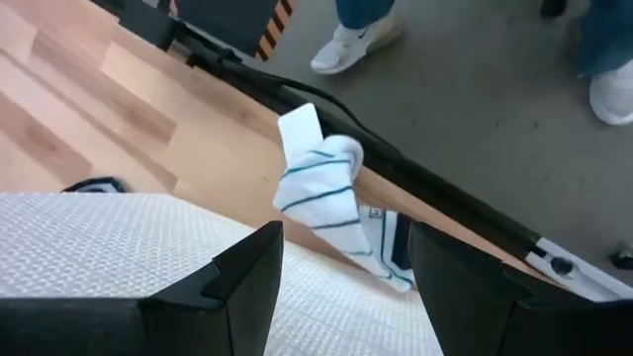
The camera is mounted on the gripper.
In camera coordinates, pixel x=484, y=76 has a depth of 95.0 centimetres.
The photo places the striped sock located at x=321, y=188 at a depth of 18.1 centimetres.
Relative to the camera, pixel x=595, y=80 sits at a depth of 84.2 centimetres.
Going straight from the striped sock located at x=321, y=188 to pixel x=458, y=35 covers 99.2 centimetres.
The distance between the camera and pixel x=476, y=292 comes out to 6.9 centimetres.
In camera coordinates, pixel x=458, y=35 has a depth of 96.2 centimetres.
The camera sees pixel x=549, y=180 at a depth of 92.0 centimetres.
